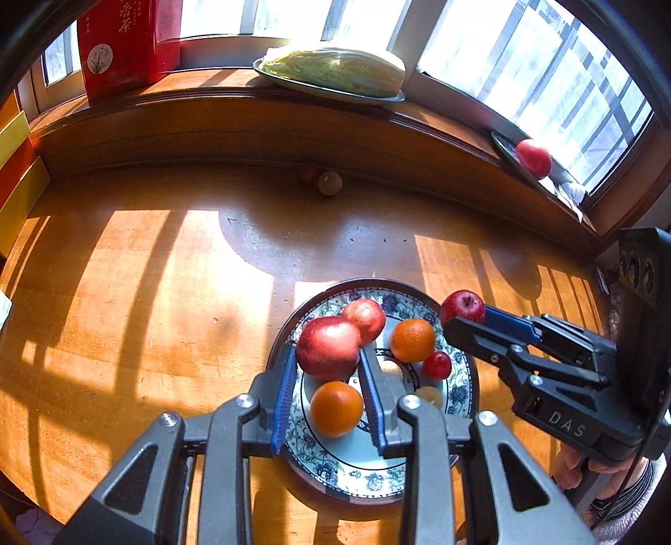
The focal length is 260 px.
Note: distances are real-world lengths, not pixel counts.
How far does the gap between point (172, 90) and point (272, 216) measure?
7.65 inches

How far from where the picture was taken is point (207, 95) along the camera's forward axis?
19.3 cm

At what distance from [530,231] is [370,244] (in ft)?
1.309

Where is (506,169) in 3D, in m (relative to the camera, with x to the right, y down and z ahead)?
(0.268, -0.172, 0.279)

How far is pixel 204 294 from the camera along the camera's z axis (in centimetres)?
19.1

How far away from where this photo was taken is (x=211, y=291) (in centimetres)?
19.3

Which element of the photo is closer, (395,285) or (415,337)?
(415,337)

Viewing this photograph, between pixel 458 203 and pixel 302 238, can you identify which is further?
pixel 458 203

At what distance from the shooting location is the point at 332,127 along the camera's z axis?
243mm

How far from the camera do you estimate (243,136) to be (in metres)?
0.243

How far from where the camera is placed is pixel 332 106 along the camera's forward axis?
22.2 cm

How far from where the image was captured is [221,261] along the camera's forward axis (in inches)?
8.19

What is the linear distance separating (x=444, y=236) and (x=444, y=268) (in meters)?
0.052

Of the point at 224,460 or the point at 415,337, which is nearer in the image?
the point at 224,460

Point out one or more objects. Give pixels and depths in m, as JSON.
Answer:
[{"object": "pale red apple", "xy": [329, 352], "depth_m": 0.107}]

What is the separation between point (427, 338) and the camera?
173mm

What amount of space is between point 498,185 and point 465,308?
0.293 m

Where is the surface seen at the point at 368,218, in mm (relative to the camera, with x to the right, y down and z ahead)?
(49, -74, 273)
